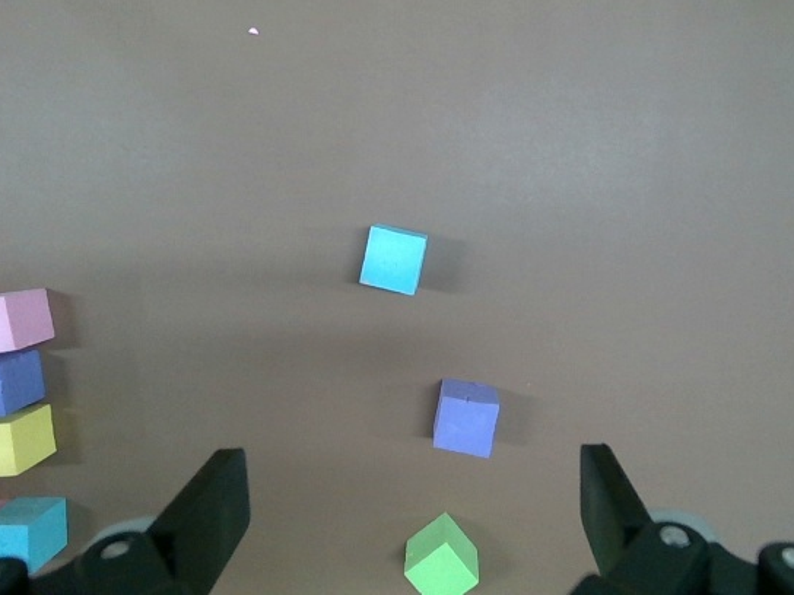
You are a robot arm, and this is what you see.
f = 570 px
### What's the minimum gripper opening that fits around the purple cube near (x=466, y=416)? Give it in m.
0.066 m

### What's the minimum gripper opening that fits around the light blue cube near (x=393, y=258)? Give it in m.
0.061 m

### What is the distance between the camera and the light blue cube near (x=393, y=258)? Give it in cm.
58.1 cm

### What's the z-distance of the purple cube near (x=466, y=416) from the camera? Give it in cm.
59.5 cm

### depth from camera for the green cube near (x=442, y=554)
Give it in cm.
60.9 cm

